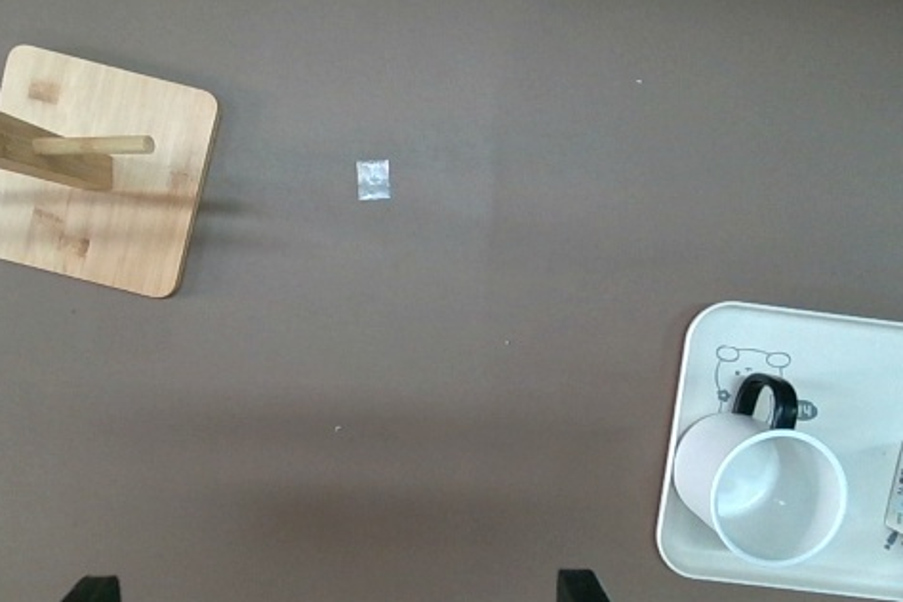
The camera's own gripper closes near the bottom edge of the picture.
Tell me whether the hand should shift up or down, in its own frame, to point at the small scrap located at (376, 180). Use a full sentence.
To aim directly at the small scrap located at (376, 180), the end effector must shift, in its own frame, up.
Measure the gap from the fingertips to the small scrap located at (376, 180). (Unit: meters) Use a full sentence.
The separation between the fingertips and the small scrap located at (376, 180) measures 0.431m.
